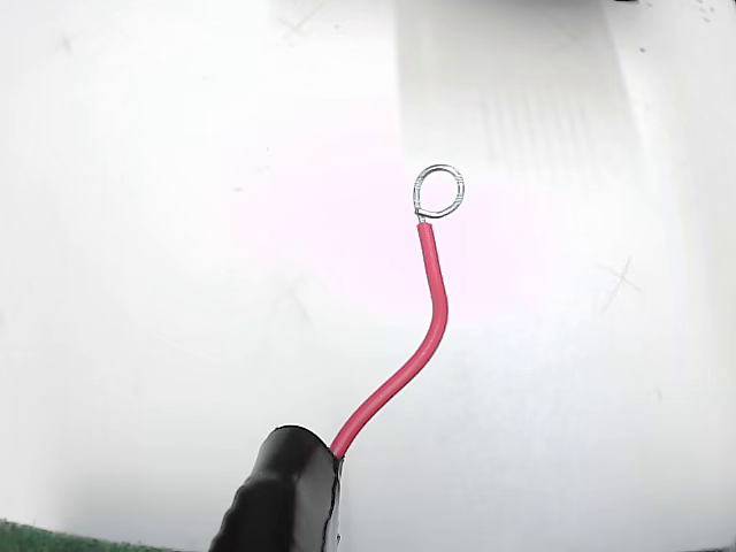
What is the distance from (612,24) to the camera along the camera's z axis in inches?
12.19

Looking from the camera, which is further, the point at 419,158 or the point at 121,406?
the point at 419,158

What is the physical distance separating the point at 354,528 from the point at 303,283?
0.268 feet

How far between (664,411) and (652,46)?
0.518 feet

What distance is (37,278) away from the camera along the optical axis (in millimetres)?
257

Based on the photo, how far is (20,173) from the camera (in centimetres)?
27.7

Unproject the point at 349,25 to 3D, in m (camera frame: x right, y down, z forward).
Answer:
(-0.016, -0.103, 0.307)

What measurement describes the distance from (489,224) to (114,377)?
5.32 inches

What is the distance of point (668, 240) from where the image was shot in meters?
0.264

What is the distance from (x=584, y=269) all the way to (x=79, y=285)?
0.173 m

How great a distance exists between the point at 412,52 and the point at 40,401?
191 millimetres

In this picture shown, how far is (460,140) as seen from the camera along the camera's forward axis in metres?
0.281

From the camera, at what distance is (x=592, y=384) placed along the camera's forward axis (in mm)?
242

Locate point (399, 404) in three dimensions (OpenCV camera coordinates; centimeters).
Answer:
(0.3, 3.8, 24.0)

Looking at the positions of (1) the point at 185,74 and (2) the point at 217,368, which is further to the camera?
(1) the point at 185,74

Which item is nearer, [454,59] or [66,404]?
[66,404]

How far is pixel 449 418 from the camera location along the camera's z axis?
0.780 ft

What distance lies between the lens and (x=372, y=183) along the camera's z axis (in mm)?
274

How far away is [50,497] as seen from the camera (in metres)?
0.223

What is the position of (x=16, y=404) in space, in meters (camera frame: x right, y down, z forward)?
(-0.126, 0.042, 0.237)

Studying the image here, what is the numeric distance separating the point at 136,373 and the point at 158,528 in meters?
0.052
